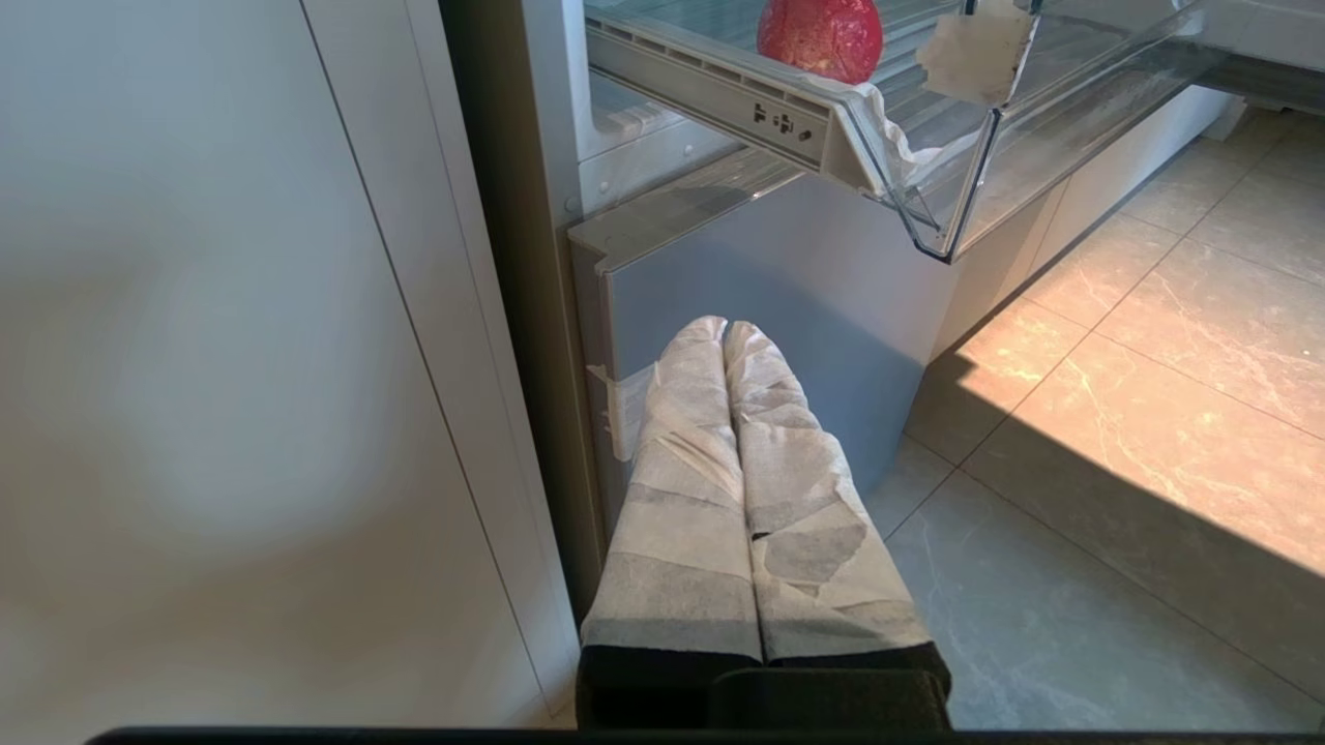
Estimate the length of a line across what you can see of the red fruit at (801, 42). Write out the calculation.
Real size ≈ 7.8 cm
Edges: (757, 42), (883, 42)
Size in pixels = 883 − 757 = 126 px
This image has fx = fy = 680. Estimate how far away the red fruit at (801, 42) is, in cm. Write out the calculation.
Distance = focal length × real size / size in pixels = 680 × 7.8 / 126 = 42.1 cm
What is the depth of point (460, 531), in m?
0.568
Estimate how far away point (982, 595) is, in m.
1.099
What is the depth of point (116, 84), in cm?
25.9
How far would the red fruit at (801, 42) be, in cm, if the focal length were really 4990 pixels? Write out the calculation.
Distance = focal length × real size / size in pixels = 4990 × 7.8 / 126 = 308.9 cm
